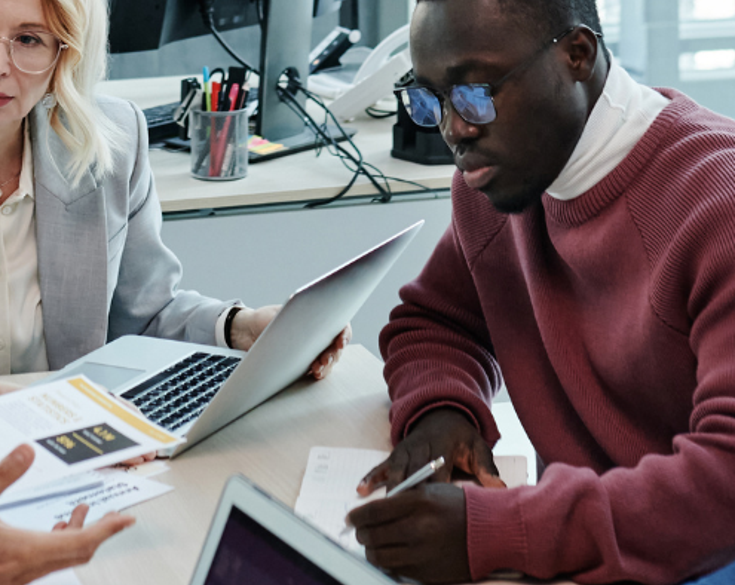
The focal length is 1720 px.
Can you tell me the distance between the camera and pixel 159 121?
3.48 meters

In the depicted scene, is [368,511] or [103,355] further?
[103,355]

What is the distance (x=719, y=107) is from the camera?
15.9 feet

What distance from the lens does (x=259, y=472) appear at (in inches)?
77.1

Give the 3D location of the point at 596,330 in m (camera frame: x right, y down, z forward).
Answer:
(0.26, 0.05, 2.02)

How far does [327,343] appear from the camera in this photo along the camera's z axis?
7.35 feet

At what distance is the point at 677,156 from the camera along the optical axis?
1.93 meters

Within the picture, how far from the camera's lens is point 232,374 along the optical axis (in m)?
1.96

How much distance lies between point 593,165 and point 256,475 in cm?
52

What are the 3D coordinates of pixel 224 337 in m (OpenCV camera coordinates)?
(-0.20, 0.06, 2.43)

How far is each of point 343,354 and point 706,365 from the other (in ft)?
2.38

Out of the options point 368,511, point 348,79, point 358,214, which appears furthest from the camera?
point 348,79

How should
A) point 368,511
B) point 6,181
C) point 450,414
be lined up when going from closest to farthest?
point 368,511, point 450,414, point 6,181

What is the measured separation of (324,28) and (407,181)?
2.40 feet

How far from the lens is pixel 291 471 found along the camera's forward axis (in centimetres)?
196

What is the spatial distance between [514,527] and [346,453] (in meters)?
0.38

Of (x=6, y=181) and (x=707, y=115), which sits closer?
(x=707, y=115)

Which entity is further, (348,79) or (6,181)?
(348,79)

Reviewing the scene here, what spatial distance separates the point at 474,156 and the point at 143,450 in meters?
0.50

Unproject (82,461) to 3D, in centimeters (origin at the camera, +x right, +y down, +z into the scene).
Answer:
(-32, 19, 189)

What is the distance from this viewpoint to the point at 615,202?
6.44 ft

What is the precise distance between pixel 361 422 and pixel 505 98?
0.45 m

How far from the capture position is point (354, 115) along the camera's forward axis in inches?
142
